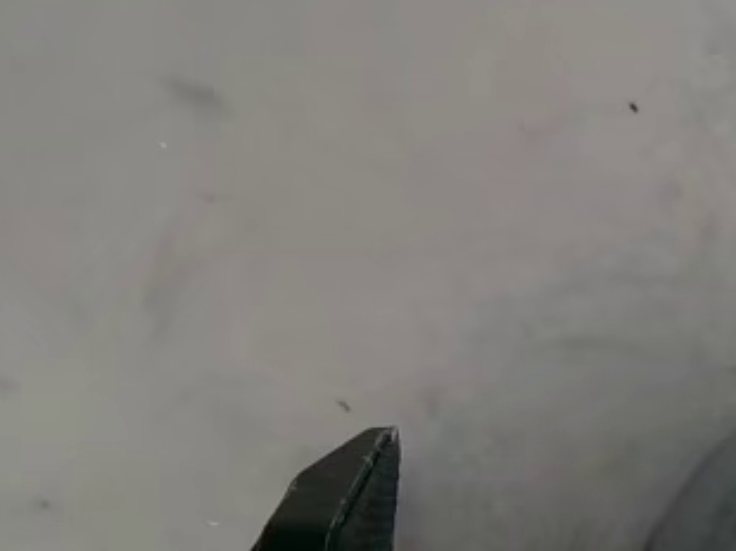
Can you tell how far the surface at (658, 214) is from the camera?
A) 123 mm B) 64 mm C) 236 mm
A

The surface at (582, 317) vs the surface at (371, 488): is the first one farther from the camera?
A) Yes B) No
A

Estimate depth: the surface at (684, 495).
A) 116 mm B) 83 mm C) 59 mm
A

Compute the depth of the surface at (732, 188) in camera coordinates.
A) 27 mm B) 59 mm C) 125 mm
C

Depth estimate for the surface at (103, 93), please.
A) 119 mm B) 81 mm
A

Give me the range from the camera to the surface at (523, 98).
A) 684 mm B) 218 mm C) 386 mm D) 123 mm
D

